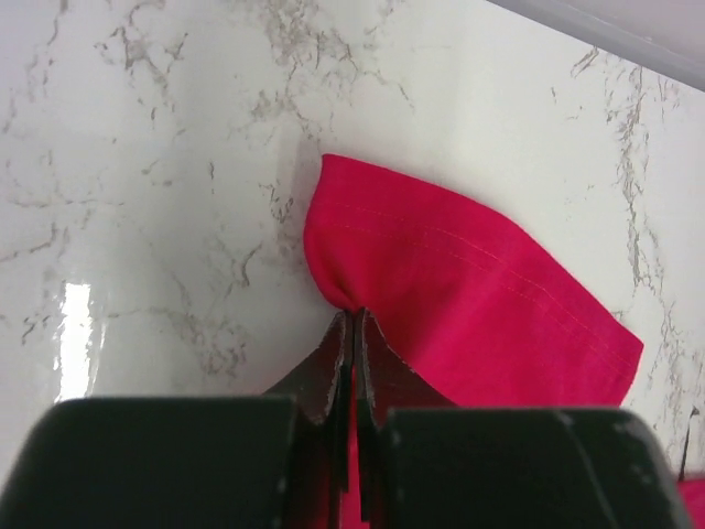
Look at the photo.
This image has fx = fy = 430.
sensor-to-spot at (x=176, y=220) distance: 0.13 m
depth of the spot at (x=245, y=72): 0.13 m
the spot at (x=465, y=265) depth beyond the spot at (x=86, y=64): 0.05 m
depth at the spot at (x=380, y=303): 0.15 m
